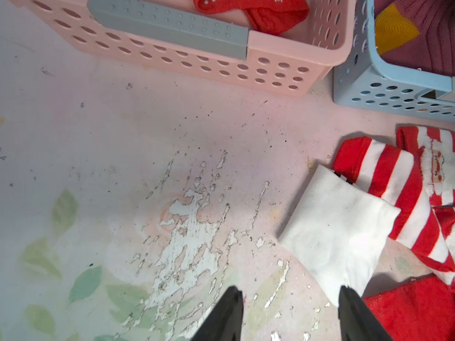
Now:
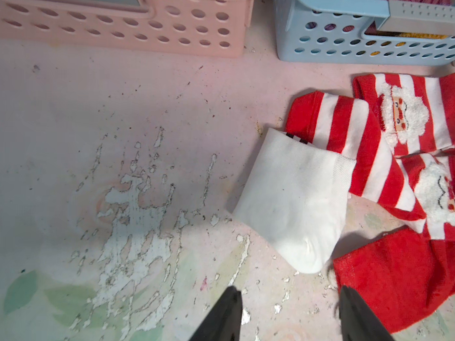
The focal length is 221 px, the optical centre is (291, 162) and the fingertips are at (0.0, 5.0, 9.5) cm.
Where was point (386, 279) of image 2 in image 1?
[412, 325]
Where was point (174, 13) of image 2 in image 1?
[263, 62]
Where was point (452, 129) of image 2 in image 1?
out of view
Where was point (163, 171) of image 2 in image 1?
[221, 190]
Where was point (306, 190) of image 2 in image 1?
[350, 229]
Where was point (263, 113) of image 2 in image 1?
[314, 149]
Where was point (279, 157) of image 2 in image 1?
[327, 194]
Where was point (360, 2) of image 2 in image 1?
[428, 77]
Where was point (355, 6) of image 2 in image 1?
[424, 80]
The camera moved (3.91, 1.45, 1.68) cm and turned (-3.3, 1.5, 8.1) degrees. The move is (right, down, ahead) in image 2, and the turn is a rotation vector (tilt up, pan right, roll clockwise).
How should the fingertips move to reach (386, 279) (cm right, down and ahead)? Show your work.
Match in image 1: (412, 325)
Lens distortion: small
With the camera's turn undone = (412, 325) rotated by (3.3, -1.5, -8.1) degrees = (420, 287)
Disparity in x = 420 - 386 = 34 px
Pixels from centre = 420 - 291 = 129 px
Depth = (focal length × move right - pixels from centre × move ahead) / disparity = (221 × 3.91 - 129 × 1.68) / 34 = (864.11 - 216.72) / 34 = 647.39 / 34 = 19.0 cm
Right of the camera ≈ 8.2 cm
Down from the camera ≈ 9.4 cm
From the fingertips = (right, down, depth) - fingertips = (8.2, 9.4, 19.0) - (0.0, 5.0, 9.5) = (8.2, 4.4, 9.5) cm
If I closed now, would that point be between the fingertips? no
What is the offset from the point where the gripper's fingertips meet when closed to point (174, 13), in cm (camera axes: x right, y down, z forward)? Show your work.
Match in image 1: (263, 62)
Lens distortion: small
With the camera's turn undone = (263, 62) rotated by (3.3, -1.5, -8.1) degrees = (241, 51)
Disparity in x = 241 - 174 = 67 px
Pixels from centre = 241 - 291 = -50 px
Depth = (focal length × move right - pixels from centre × move ahead) / disparity = (221 × 3.91 - (-50) × 1.68) / 67 = (864.11 - (-84)) / 67 = 948.11 / 67 = 14.2 cm
Right of the camera ≈ -7.6 cm
Down from the camera ≈ -9.1 cm
From the fingertips = (right, down, depth) - fingertips = (-7.6, -9.1, 14.2) - (0.0, 5.0, 9.5) = (-7.6, -14.1, 4.7) cm
If I closed now, would that point be between the fingertips? no
